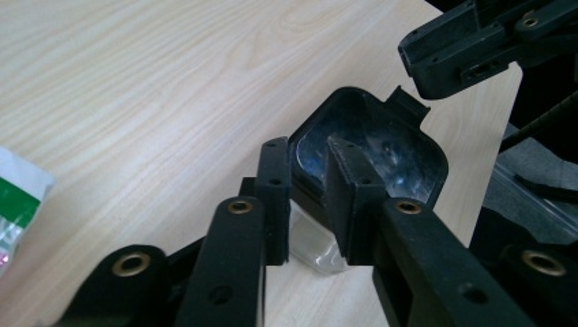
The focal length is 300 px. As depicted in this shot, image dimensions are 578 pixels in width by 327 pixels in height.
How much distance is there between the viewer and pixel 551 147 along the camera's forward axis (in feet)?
4.083

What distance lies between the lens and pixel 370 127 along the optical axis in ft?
0.518

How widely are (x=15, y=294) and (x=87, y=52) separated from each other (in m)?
0.179

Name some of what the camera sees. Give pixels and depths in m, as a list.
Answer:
- lid (382, 146): 0.154 m

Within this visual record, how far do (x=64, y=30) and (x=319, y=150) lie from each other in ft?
0.803

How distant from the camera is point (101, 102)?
0.716 feet

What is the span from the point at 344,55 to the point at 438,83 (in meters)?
0.186

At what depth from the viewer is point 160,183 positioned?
0.201 meters

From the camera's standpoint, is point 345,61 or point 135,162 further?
point 345,61

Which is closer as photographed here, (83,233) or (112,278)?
(112,278)

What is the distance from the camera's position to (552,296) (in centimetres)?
5.4

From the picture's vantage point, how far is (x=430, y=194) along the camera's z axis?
0.479 ft

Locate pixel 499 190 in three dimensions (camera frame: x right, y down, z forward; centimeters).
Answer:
(84.7, 10.6, 118.0)

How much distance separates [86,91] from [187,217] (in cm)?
12.5

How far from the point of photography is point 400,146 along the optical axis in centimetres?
15.6

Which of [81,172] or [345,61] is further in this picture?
[345,61]

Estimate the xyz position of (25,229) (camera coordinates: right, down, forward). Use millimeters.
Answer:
(-107, 27, 120)

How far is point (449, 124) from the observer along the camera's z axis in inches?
12.10
